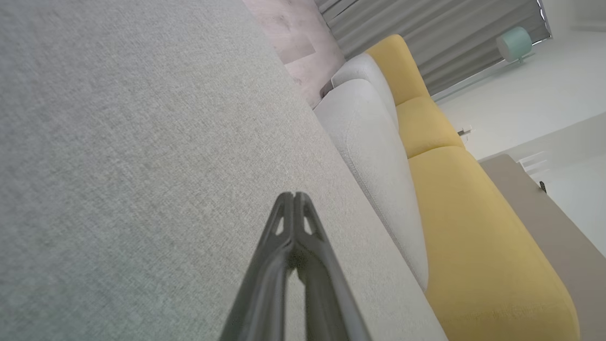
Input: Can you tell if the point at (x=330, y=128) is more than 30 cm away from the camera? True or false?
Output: true
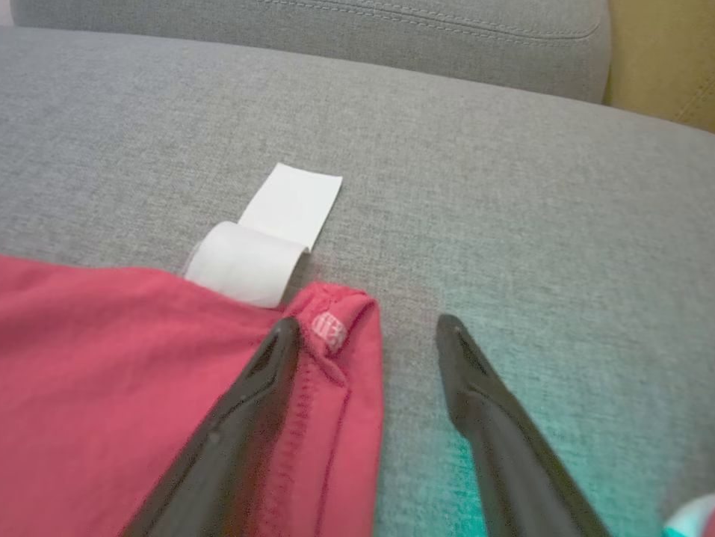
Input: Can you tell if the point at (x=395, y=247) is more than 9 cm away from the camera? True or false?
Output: true
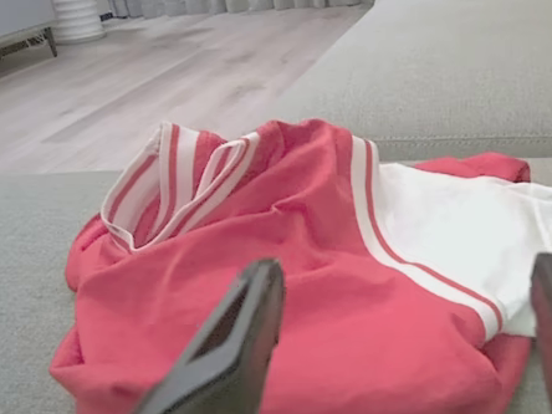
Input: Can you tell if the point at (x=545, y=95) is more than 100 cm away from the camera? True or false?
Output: false
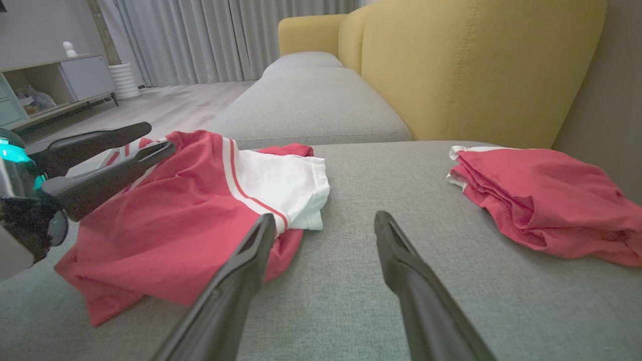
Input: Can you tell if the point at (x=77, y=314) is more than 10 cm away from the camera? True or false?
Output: true
